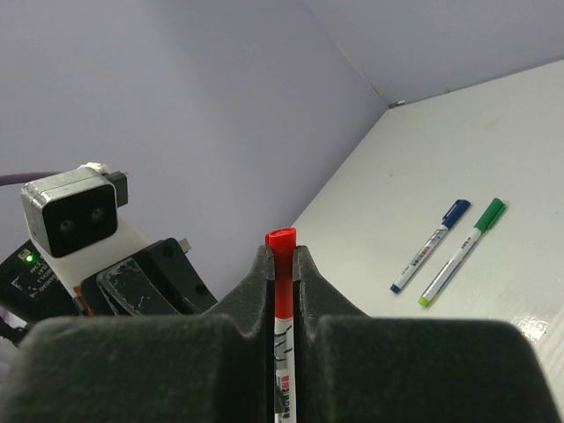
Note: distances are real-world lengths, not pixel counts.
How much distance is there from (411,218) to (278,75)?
1.593ft

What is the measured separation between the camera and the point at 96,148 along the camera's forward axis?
0.690 metres

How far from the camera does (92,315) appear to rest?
0.632ft

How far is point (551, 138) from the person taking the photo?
389 millimetres

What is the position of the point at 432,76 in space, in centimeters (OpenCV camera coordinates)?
(29.7, -28.8, 70.7)

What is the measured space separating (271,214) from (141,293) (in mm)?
631

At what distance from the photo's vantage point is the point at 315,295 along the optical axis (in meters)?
0.090

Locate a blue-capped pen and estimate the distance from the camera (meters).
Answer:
[432,244], 0.407 meters

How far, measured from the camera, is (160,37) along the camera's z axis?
2.303ft

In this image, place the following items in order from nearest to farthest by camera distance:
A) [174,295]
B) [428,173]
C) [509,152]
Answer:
[174,295] → [509,152] → [428,173]

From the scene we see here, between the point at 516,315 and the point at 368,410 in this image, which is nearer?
the point at 368,410

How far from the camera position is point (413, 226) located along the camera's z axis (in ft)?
1.532

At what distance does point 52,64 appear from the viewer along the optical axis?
0.647m

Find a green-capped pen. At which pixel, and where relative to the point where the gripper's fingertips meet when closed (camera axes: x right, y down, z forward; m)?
(461, 252), offset (0.185, 0.023, 0.214)

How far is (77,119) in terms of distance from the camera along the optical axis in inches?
26.47

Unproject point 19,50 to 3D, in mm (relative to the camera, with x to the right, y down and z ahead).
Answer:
(-493, -304, 629)

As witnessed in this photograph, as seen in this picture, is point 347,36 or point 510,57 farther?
point 347,36

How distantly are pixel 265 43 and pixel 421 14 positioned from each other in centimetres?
33.2

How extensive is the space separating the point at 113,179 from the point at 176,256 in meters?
0.061
